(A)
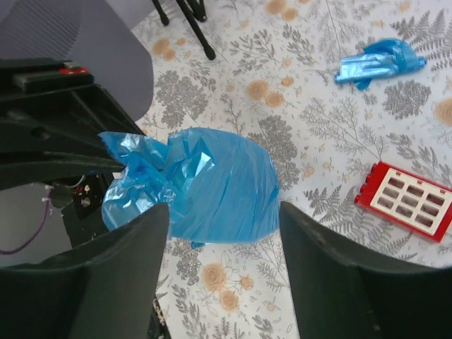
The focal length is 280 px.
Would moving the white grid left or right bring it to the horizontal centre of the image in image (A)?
Left.
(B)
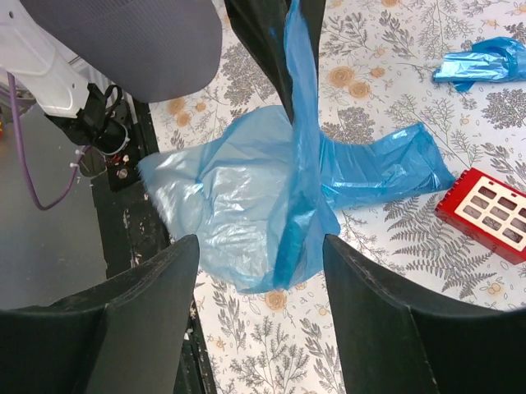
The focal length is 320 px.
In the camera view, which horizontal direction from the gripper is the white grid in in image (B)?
Right.
